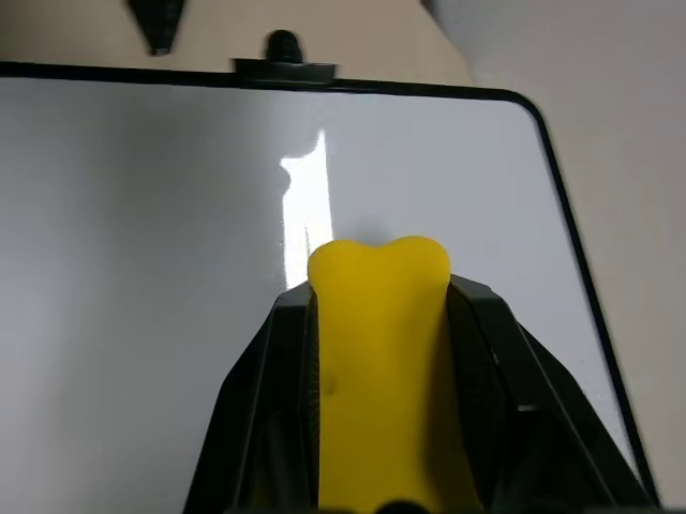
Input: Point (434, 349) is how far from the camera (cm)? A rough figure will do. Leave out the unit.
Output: 9
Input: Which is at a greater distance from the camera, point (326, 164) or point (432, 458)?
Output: point (326, 164)
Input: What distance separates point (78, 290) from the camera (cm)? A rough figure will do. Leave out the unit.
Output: 10
